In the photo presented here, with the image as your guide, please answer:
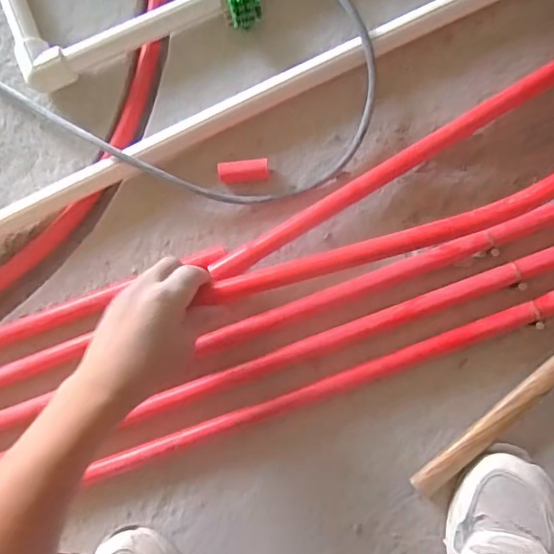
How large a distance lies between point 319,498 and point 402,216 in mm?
309

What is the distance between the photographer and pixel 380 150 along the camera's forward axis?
0.52 metres

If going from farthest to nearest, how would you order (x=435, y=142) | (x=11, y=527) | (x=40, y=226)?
(x=40, y=226)
(x=435, y=142)
(x=11, y=527)

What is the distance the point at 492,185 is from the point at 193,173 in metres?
0.32

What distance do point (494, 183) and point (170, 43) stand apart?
0.38 meters

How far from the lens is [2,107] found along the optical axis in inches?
21.33

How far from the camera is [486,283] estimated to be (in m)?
0.49

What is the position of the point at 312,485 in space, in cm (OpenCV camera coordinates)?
(3.8, 22.1, 51.6)

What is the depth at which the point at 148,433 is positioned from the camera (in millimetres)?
492

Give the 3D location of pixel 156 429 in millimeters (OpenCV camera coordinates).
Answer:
(-122, 156, 495)

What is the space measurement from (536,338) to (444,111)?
0.25 metres

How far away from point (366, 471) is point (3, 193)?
498mm

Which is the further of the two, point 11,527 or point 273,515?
point 273,515

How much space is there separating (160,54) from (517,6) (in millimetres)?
382

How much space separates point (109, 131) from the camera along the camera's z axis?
535 mm

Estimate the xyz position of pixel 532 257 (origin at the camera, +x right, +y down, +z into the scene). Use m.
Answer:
(0.255, -0.020, 0.488)

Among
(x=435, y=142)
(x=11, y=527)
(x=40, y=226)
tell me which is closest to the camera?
(x=11, y=527)

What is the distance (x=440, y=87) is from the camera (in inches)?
20.17

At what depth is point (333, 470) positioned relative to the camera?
0.52 meters

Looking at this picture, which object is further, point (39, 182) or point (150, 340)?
point (39, 182)

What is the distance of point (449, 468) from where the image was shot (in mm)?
489

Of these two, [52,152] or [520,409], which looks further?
[52,152]

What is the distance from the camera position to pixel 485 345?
498mm
